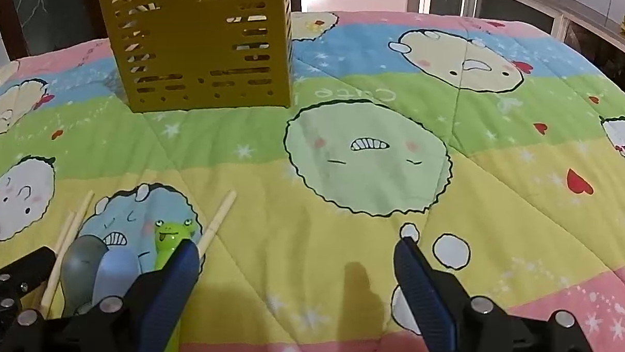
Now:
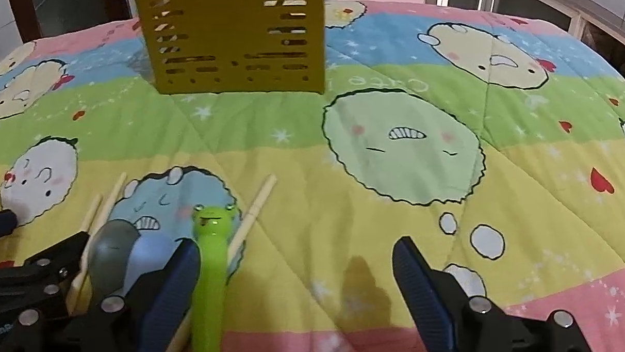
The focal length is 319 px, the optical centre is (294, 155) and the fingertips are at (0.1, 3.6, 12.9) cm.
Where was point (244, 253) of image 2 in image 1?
[204, 267]
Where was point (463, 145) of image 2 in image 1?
[429, 153]
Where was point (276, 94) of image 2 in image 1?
[243, 109]
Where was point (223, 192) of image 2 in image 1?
[186, 208]
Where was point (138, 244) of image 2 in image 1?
[106, 259]
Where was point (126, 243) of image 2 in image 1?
[96, 257]
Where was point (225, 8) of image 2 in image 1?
[190, 26]
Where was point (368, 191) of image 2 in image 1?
[328, 203]
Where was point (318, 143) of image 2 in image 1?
[280, 157]
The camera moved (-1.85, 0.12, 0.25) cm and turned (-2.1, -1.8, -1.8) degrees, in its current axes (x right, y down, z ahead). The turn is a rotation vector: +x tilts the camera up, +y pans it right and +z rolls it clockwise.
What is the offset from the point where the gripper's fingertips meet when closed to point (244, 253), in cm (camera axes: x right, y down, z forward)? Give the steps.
Match in image 1: (204, 267)
Lens distortion: too large to triangulate
Depth by eye ≈ 15.2 cm
Right of the camera ≈ -2.5 cm
Down from the camera ≈ 4.9 cm
From the fingertips = (right, down, depth) - fingertips = (-2.5, 4.9, 15.2) - (0.1, 3.6, 12.9) = (-2.6, 1.3, 2.3) cm
If I closed now, would that point be between the fingertips? no
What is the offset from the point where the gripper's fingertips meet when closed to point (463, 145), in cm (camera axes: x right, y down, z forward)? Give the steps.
Match in image 1: (429, 153)
Lens distortion: too large to triangulate
Depth by eye ≈ 19.7 cm
Right of the camera ≈ 11.6 cm
Down from the camera ≈ -0.6 cm
From the fingertips = (right, down, depth) - fingertips = (11.6, -0.6, 19.7) - (0.1, 3.6, 12.9) = (11.5, -4.2, 6.8) cm
If I closed now, would that point be between the fingertips? no
